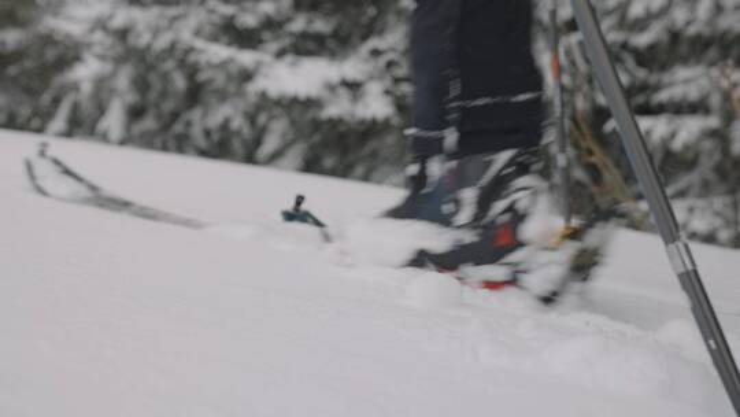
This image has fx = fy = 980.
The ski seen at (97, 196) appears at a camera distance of 8 ft.
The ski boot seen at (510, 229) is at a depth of 6 ft.
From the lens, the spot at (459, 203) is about 6 ft away.
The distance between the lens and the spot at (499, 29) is 6 ft.
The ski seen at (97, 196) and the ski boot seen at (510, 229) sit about 3 ft from each other.
